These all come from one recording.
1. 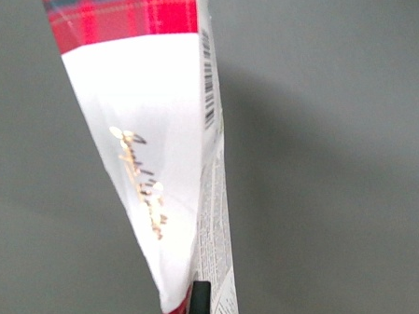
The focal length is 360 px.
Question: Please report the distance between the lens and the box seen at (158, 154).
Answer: It's about 12 centimeters away.

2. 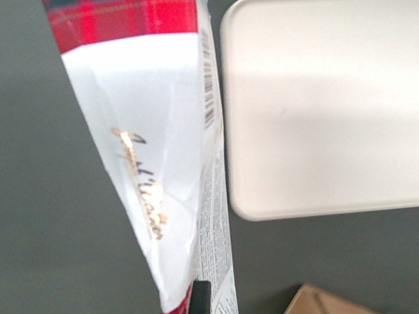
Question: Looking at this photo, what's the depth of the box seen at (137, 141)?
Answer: Maybe 12 centimeters.

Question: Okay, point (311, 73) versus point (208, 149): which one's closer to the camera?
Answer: Point (208, 149), it seems.

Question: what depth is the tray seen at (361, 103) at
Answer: Roughly 44 centimeters from the viewpoint.

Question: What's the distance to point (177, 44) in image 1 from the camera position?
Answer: It's 11 centimeters away.

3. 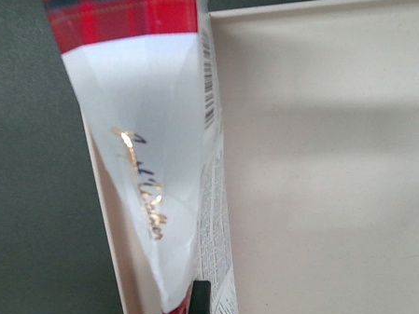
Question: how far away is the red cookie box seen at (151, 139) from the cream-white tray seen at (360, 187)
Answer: It comes to 16 centimeters.

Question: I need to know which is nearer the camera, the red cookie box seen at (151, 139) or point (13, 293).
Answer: The red cookie box seen at (151, 139), by the look of it.

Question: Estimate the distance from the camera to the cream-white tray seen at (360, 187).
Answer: I'd estimate 23 centimeters.

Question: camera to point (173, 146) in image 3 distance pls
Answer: Roughly 12 centimeters from the viewpoint.

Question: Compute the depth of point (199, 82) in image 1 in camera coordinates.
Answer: I'd say 12 centimeters.

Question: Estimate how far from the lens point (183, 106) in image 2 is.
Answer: Approximately 12 centimeters.

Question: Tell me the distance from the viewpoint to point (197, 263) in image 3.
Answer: 14 centimeters or so.

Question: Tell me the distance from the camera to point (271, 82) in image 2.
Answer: It's 43 centimeters away.

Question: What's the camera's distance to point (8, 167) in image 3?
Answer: Around 23 centimeters.

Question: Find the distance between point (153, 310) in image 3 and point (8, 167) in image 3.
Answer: approx 13 centimeters

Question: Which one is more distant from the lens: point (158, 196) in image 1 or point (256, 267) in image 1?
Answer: Point (256, 267) in image 1 is the farther one.

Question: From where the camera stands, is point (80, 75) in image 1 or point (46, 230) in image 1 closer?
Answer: That's point (80, 75) in image 1.

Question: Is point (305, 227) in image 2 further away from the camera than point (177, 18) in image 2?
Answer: Yes.

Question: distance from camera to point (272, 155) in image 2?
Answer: The depth is 46 centimeters.

